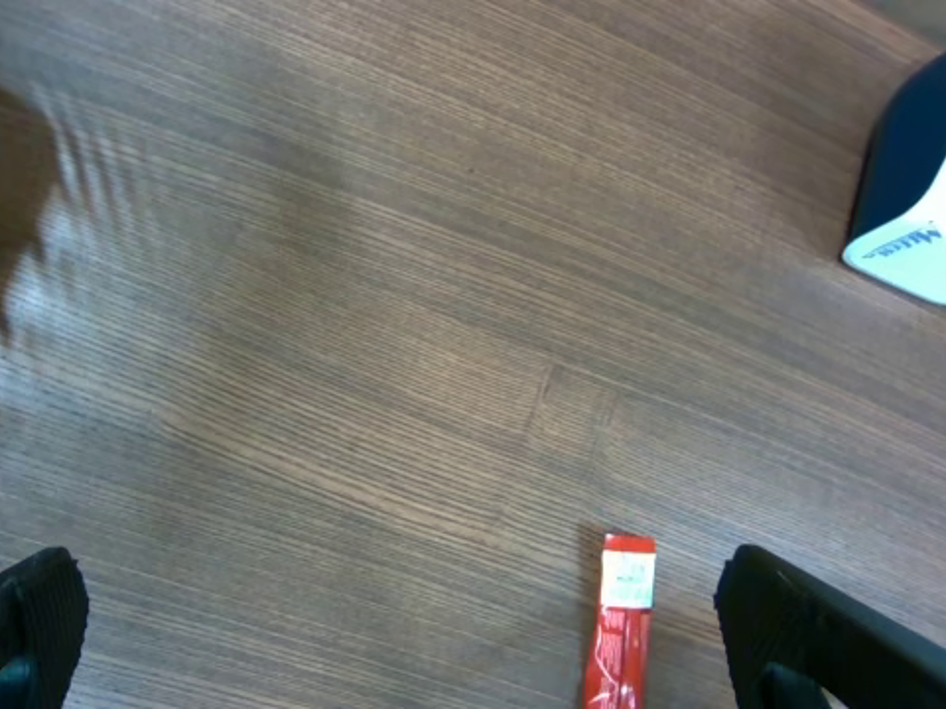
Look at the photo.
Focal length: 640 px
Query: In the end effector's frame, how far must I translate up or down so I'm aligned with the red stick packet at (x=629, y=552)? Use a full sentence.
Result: The up/down move of the end effector in its own frame that lines it up with the red stick packet at (x=629, y=552) is 15.0cm down.
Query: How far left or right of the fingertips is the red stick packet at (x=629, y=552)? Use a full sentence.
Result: The left-right offset of the red stick packet at (x=629, y=552) with respect to the end effector is 11.0cm to the right.
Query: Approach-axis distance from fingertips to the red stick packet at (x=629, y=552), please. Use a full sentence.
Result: Counting only the direction the gripper points, the red stick packet at (x=629, y=552) is ahead of the jaw tips by 16.6cm.
